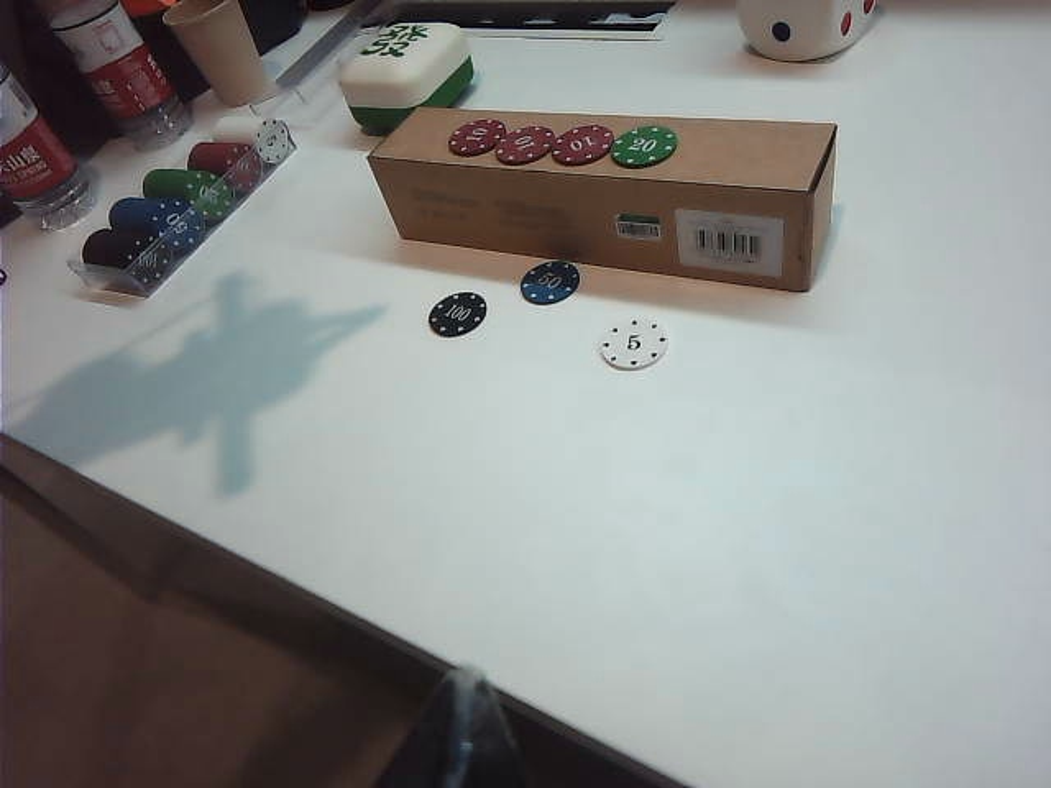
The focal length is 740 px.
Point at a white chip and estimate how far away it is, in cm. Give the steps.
Pixel: (636, 343)
Edge pixels: (600, 343), (667, 343)
Size in the image = 667 − 600 = 67 px
Physical size ≈ 3.9 cm
Distance = focal length × physical size ÷ size in the image = 740 × 3.9 ÷ 67 = 43.1 cm
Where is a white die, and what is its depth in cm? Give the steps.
Pixel: (782, 28)
Edge pixels: (743, 30), (866, 30)
Size in the image = 866 − 743 = 123 px
Physical size ≈ 9.2 cm
Distance = focal length × physical size ÷ size in the image = 740 × 9.2 ÷ 123 = 55.3 cm
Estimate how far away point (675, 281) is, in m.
0.46
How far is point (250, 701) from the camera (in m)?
1.08
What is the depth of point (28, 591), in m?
1.32
